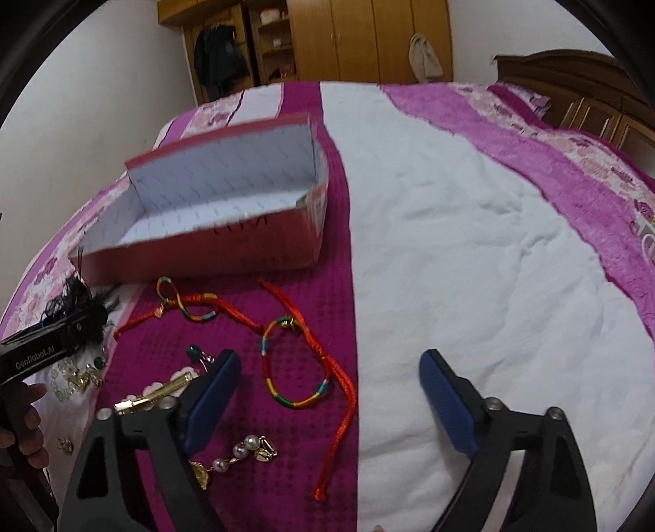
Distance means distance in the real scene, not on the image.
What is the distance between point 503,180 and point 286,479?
1.233 feet

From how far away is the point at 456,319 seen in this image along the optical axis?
0.423ft

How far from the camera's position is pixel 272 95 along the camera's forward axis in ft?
2.93

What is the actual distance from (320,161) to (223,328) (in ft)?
0.58

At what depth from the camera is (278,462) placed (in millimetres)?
89

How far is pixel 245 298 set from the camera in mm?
158

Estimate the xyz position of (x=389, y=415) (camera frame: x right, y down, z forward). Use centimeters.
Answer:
(2.7, 5.9, 9.9)

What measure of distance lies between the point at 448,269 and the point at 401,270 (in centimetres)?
3.4

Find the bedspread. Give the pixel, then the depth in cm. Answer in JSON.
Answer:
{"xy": [471, 266], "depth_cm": 15.5}

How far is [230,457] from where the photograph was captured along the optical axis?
0.295 ft

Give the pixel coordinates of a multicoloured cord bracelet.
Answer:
(299, 360)

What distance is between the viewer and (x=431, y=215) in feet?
0.66

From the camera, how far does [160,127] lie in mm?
1702

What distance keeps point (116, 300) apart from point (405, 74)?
9.042 feet

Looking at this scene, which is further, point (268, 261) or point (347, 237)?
point (347, 237)

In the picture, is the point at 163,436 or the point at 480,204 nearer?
the point at 163,436

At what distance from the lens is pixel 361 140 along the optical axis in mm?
394

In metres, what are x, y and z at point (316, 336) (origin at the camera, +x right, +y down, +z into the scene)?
(-0.006, 0.028, 0.133)

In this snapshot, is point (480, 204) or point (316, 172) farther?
point (316, 172)
